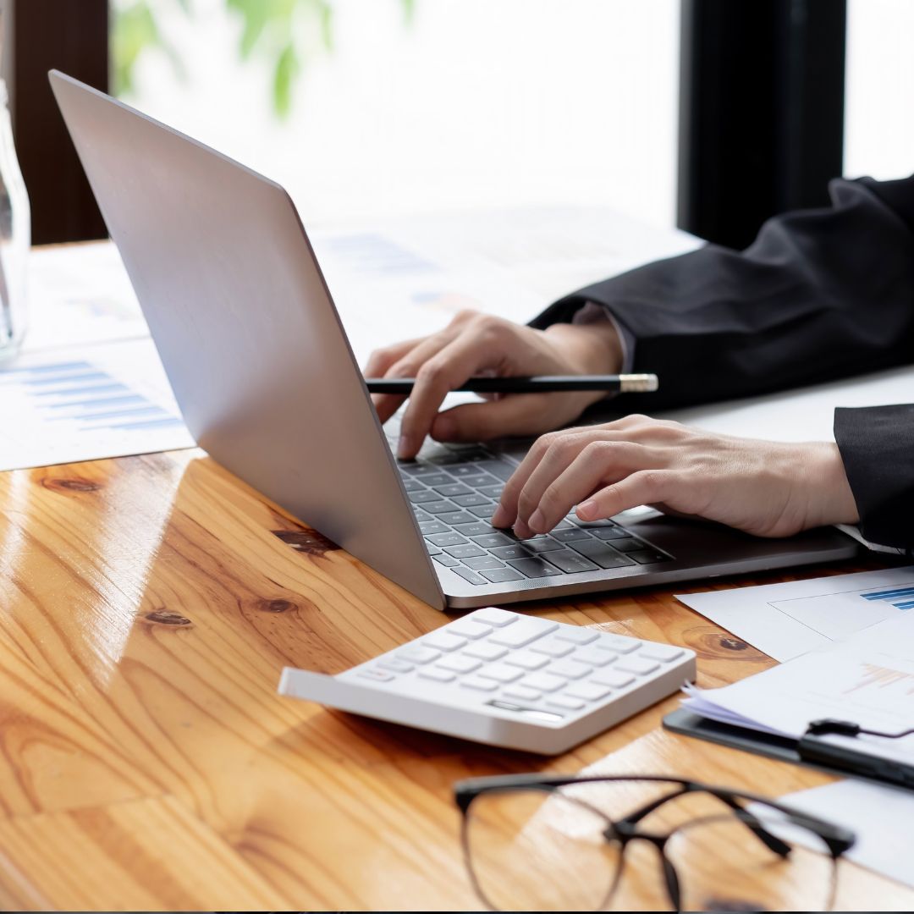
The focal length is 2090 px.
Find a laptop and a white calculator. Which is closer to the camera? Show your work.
Laptop: pixel (319, 395), depth ≈ 84.8 cm
White calculator: pixel (505, 681), depth ≈ 74.3 cm
Comparison: 74.3 < 84.8
Closer to the camera: white calculator
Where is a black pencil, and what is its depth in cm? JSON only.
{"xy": [529, 383], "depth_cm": 104.7}
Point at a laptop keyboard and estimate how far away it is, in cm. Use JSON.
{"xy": [494, 550], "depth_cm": 88.1}
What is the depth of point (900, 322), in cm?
116.8
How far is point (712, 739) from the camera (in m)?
0.736
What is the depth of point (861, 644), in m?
0.785
